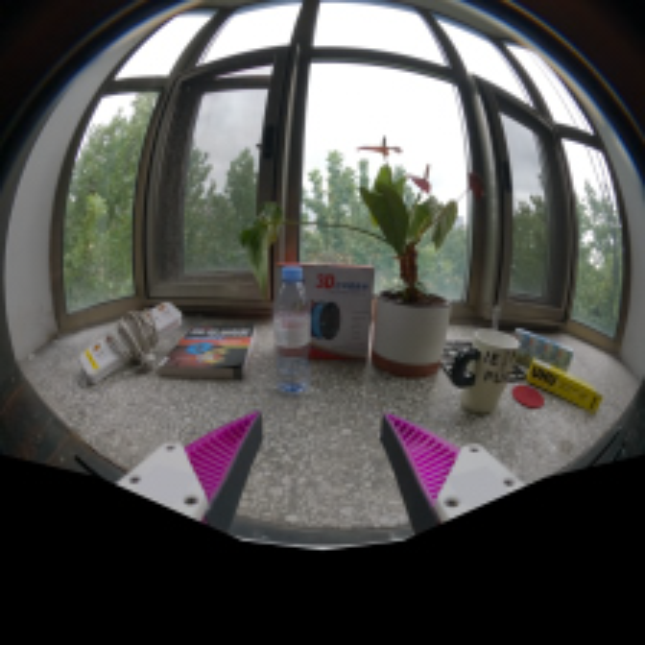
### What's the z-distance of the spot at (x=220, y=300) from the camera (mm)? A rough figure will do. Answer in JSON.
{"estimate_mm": 804}

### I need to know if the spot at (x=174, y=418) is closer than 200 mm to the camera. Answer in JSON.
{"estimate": false}

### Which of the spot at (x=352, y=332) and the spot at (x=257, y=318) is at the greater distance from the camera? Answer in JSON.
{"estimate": "spot at (x=257, y=318)"}

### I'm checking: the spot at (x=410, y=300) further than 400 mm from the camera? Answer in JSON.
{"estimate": true}

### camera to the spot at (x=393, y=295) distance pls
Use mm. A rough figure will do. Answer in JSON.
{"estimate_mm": 540}

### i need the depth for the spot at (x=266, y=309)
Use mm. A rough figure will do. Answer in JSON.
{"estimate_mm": 823}

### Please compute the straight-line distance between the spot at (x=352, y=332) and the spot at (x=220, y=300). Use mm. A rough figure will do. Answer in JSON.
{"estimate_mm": 495}

